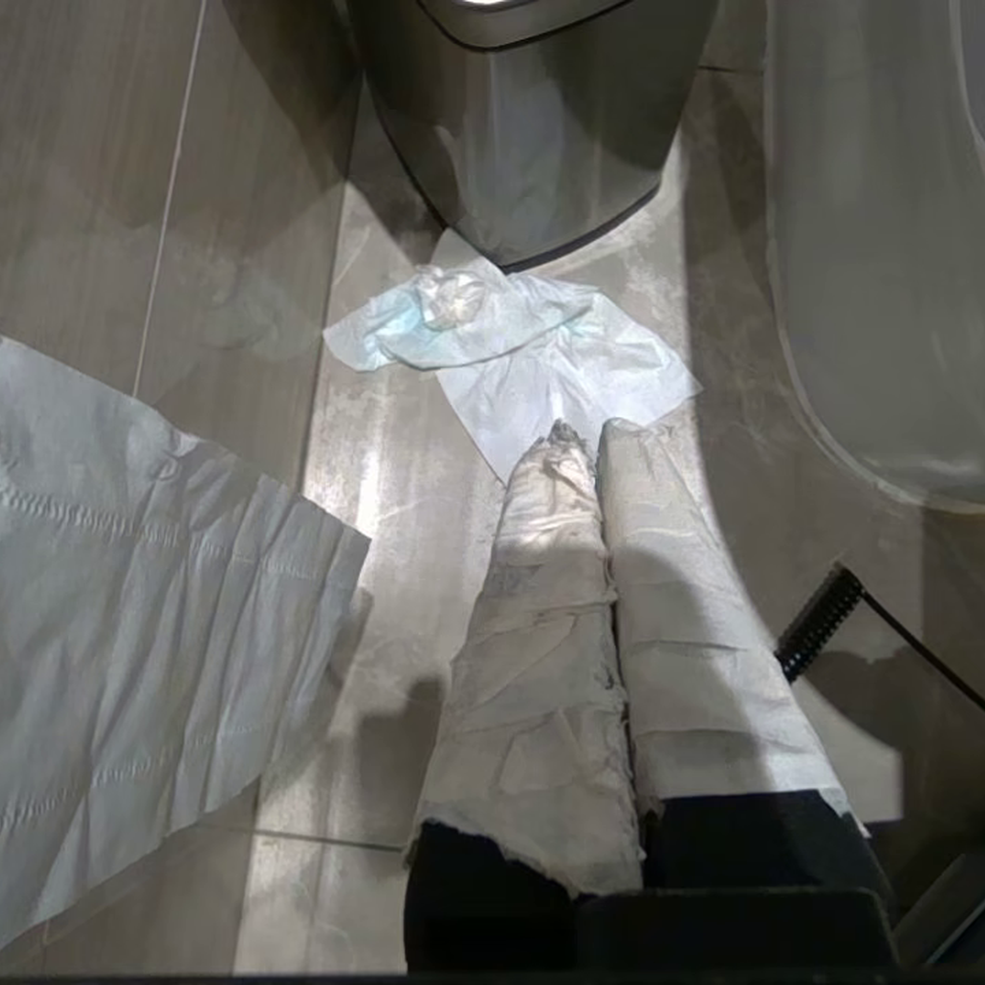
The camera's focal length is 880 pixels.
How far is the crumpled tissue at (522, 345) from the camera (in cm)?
66.4
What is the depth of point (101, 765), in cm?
18.7
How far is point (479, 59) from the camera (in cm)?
41.6
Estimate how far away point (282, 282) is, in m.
0.568
